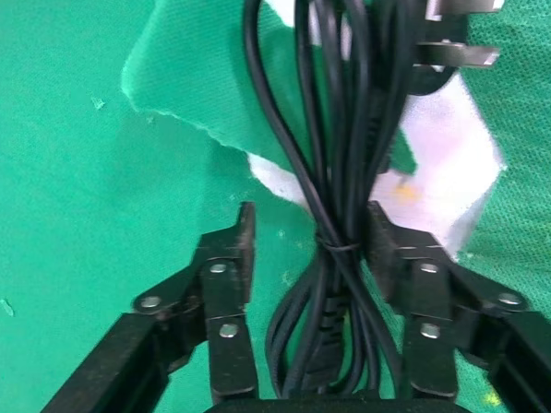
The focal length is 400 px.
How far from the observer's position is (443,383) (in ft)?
0.27

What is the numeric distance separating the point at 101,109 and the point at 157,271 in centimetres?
9.5

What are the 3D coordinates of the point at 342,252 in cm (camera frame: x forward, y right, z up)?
(15.0, 2.5, -1.7)

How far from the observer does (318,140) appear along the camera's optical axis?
0.15 m

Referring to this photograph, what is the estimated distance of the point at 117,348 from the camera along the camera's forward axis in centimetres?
9.1

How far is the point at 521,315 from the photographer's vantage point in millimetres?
98

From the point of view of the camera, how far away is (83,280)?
0.864 feet

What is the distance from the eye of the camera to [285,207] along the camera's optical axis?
0.622 ft

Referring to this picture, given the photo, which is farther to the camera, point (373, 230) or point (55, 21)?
point (55, 21)

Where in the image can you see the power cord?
[337, 160]

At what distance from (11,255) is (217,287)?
24.4 centimetres

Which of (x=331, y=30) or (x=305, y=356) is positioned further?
(x=305, y=356)

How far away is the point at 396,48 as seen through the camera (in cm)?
12.1

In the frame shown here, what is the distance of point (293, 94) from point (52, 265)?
0.21m

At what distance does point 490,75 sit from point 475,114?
14mm

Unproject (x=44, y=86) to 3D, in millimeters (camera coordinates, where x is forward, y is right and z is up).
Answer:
(228, -129, 68)

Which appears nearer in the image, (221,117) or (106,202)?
(221,117)

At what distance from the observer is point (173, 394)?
0.25m
